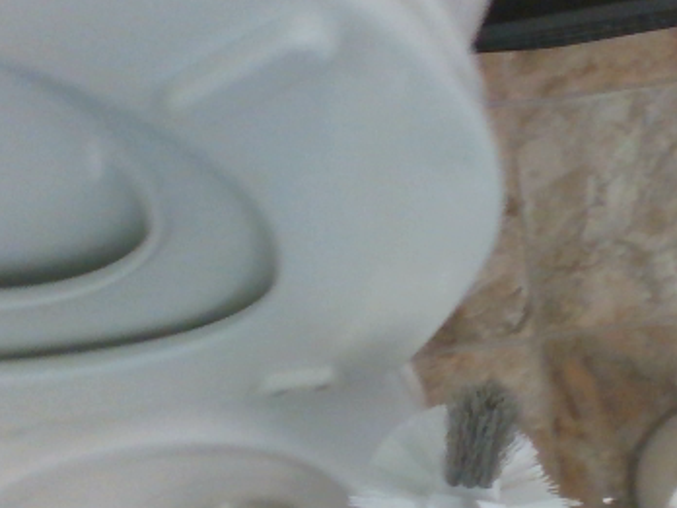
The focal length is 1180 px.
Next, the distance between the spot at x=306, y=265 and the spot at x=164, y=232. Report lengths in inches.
2.0
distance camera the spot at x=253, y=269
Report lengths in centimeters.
43.8
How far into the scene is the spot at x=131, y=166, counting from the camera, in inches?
14.7
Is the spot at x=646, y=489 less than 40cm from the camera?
No
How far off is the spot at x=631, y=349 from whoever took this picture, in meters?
0.938
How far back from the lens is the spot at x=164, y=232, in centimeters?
40.5
